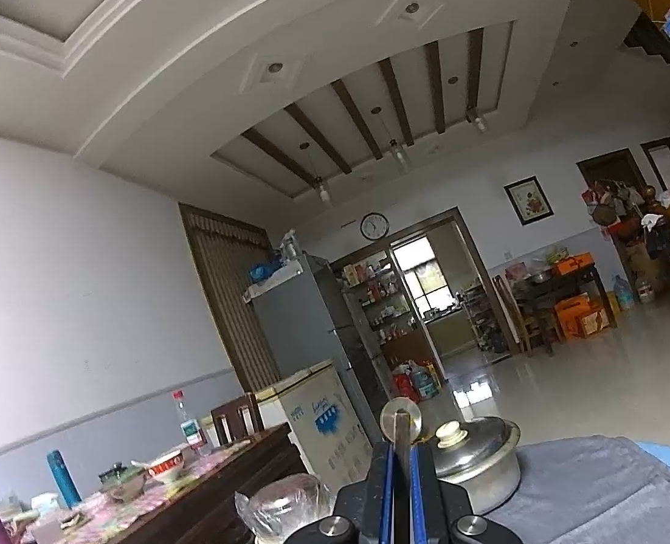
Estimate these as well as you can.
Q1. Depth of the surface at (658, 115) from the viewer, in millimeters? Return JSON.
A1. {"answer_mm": 3722}

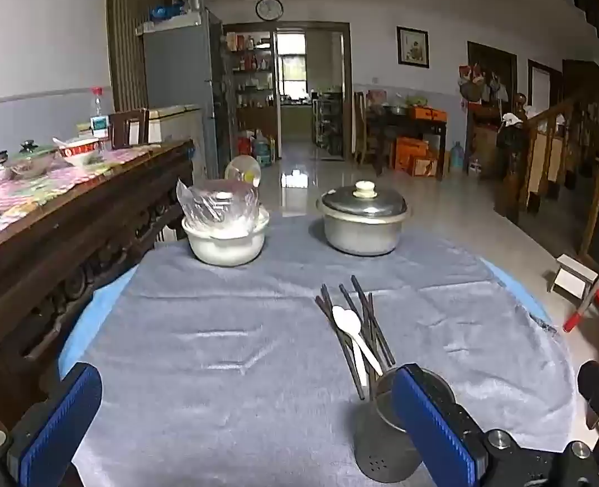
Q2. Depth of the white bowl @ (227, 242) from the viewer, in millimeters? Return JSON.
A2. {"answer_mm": 640}

